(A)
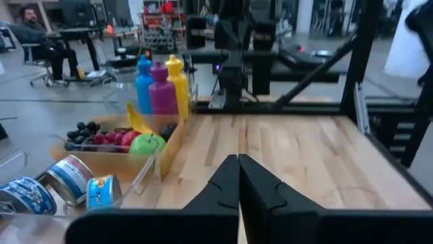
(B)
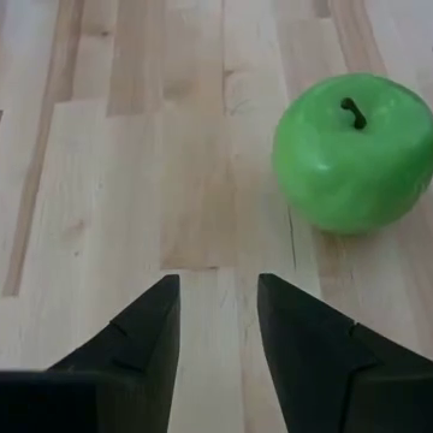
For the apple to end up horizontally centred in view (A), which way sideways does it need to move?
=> right
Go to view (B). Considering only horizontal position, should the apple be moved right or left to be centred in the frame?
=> left
